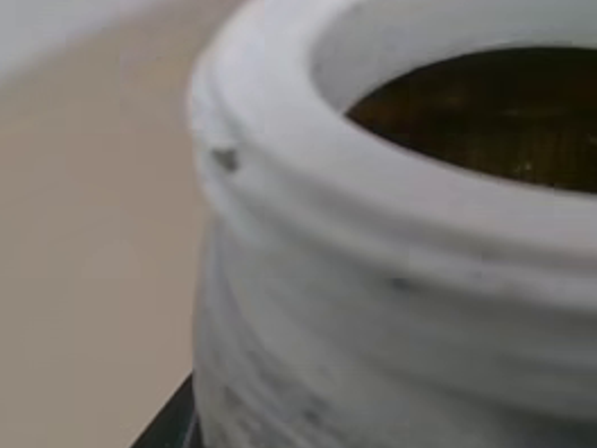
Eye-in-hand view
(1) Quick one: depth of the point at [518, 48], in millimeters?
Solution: Approximately 67 mm.
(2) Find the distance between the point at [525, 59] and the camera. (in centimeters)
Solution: Approximately 6.8 cm.
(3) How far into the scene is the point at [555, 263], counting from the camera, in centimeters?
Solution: Approximately 6.3 cm.
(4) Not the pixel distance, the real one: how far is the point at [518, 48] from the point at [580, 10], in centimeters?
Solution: Approximately 0.5 cm.
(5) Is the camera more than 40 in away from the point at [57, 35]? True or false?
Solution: False.
